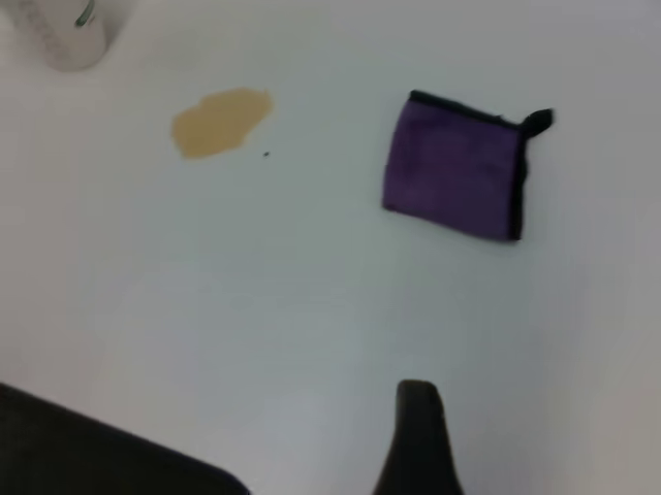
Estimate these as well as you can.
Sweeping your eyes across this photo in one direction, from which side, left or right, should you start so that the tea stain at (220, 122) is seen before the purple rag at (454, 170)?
Left.

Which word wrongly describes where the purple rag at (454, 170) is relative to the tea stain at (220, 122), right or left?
Left.

